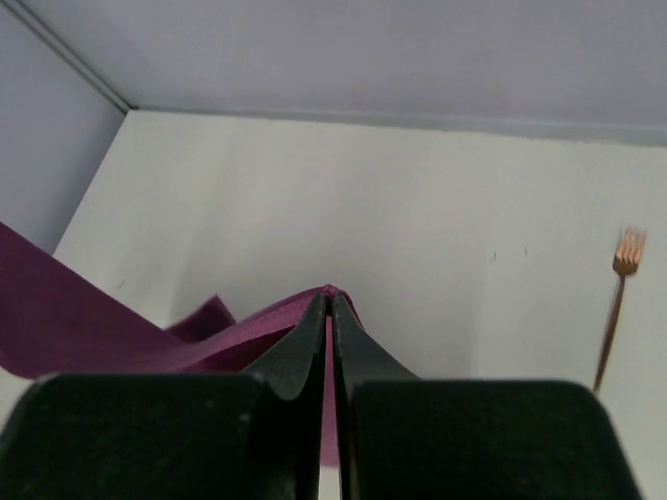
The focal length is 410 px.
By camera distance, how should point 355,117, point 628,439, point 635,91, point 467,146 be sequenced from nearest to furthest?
point 628,439 < point 635,91 < point 467,146 < point 355,117

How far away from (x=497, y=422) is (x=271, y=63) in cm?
71.2

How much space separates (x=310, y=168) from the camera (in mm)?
700

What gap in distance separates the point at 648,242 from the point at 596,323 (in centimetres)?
12.5

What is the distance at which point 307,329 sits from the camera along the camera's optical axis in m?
0.10

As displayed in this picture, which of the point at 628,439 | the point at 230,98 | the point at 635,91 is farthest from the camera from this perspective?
the point at 230,98

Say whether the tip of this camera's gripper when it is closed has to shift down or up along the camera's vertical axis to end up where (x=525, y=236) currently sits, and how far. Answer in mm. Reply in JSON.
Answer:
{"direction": "up", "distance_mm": 35}

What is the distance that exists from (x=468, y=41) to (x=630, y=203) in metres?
0.30

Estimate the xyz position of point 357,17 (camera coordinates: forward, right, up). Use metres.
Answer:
(0.529, 0.030, 0.303)

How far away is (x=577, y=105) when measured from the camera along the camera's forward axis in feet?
1.82

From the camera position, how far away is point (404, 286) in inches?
22.78

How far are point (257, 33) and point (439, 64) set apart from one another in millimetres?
273

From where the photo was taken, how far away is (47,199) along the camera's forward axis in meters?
0.81

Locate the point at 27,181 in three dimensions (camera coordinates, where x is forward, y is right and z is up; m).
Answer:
(0.769, -0.586, 0.129)

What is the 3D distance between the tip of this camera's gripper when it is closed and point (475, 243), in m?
0.47

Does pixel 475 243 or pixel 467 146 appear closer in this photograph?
pixel 475 243

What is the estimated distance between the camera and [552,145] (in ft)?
1.94

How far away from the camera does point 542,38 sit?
1.566 feet

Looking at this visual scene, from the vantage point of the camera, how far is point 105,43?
2.421 feet

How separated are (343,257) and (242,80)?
376mm

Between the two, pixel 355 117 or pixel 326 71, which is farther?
pixel 355 117

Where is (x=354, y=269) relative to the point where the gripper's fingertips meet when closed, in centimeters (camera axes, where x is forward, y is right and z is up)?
(46.0, 3.2, -1.1)

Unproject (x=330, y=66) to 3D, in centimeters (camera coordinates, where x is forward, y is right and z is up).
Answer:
(62.7, -0.6, 28.3)

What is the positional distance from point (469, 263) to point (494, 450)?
0.56 m

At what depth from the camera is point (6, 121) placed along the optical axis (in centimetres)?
71.8

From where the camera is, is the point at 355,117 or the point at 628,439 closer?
the point at 628,439

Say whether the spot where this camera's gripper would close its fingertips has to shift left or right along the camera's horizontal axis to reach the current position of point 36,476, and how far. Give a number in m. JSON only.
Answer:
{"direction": "left", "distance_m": 0.018}
